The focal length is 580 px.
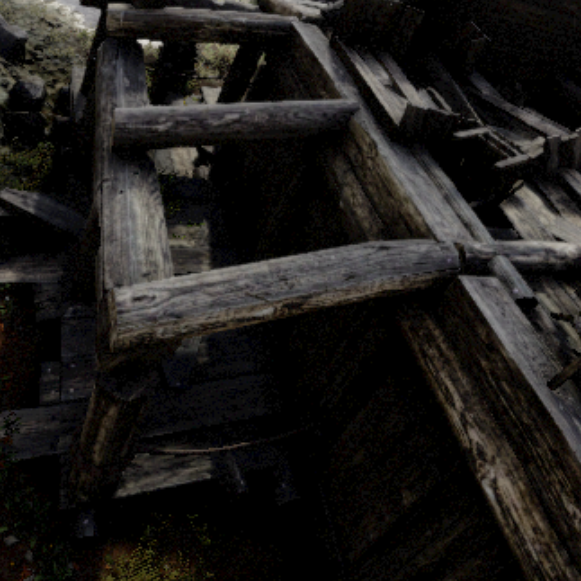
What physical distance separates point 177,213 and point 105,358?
4533 millimetres

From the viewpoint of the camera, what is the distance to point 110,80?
6.32 m

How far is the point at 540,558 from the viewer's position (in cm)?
362

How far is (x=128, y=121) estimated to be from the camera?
524 cm

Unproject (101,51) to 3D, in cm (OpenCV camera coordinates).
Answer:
(-231, -294, 681)

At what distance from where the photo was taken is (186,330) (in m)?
3.95

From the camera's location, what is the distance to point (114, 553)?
5720 mm

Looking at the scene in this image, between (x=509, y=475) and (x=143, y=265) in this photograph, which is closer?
(x=509, y=475)

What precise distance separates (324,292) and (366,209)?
1.47 metres

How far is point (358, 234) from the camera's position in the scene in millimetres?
5298

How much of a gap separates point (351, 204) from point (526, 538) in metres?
3.03

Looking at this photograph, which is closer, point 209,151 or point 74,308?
point 74,308

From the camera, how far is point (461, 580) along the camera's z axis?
14.3 feet

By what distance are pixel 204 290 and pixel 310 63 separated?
3.92 m

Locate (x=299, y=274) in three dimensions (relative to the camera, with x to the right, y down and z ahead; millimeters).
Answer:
(73, -140, 4094)

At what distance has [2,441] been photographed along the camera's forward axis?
19.2 ft

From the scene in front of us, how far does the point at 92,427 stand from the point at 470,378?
113 inches

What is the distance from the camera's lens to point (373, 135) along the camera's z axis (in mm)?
5449

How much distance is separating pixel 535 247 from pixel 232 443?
3.65 metres

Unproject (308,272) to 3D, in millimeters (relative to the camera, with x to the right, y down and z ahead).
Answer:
(136, -153, 4114)

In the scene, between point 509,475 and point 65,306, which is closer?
point 509,475

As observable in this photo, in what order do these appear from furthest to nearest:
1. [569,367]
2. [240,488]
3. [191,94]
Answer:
[191,94]
[240,488]
[569,367]

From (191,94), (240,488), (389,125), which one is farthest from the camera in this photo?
(191,94)
